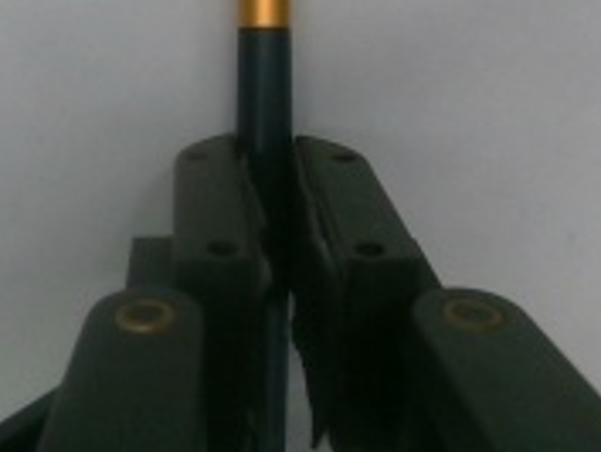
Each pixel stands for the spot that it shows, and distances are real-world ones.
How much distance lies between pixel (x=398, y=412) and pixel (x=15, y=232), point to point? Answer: 6.0 cm.
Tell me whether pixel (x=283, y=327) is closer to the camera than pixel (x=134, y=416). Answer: Nope.
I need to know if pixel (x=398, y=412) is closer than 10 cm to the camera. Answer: Yep.
